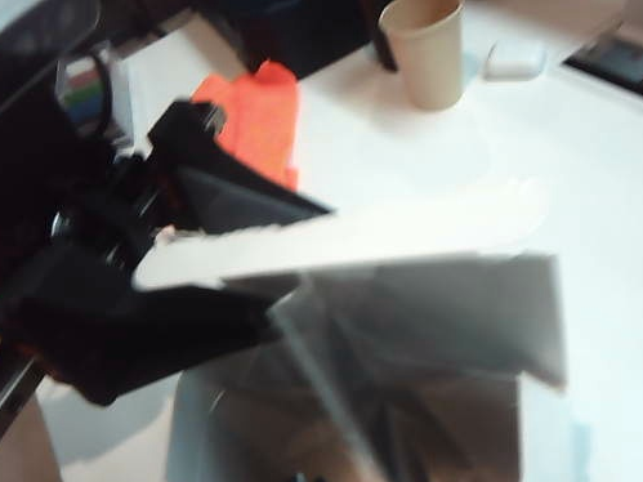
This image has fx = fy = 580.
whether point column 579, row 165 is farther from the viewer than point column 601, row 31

no

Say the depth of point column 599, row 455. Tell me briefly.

32.2 centimetres or so.

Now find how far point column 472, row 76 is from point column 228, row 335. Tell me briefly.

I'd say 49.1 centimetres.

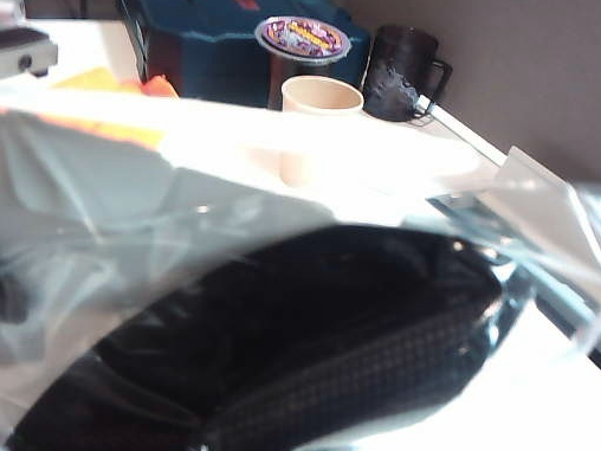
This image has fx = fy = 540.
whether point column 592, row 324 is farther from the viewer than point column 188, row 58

no

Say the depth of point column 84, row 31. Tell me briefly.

75.0 centimetres or so.

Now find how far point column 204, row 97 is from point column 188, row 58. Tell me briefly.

I'd say 5.2 centimetres.

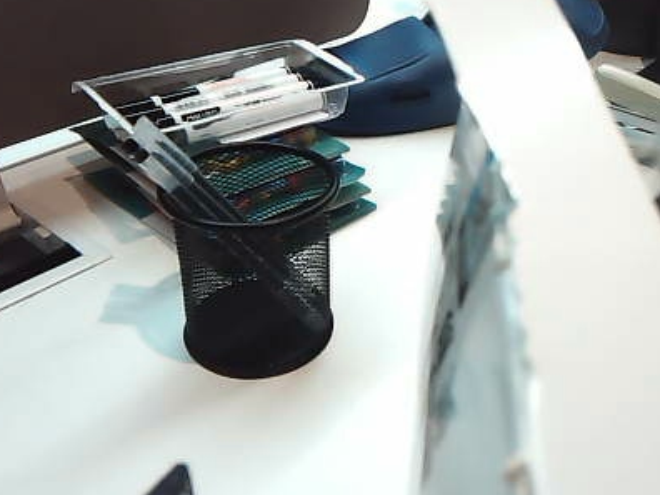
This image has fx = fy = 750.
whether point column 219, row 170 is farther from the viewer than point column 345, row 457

yes

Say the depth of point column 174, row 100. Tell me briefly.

54.0 centimetres or so.

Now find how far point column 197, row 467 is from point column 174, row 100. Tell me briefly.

I'd say 27.0 centimetres.

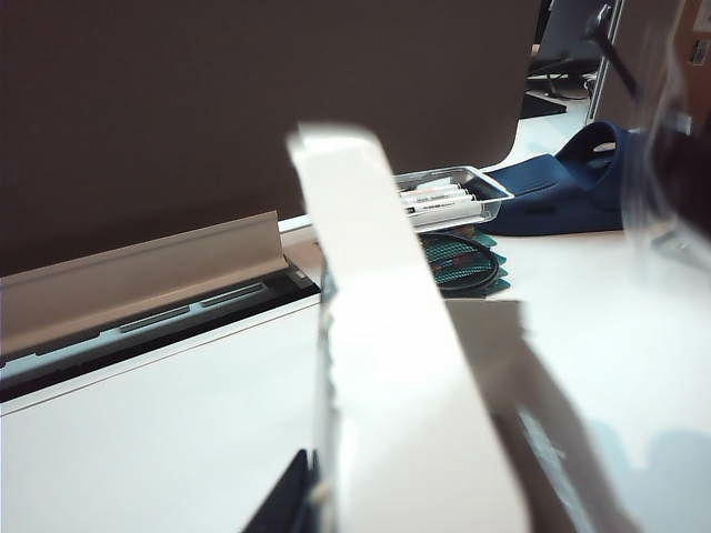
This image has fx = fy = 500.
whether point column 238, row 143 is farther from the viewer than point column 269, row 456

yes

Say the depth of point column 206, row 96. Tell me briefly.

49.1 centimetres or so.

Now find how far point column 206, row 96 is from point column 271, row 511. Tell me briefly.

I'd say 48.0 centimetres.

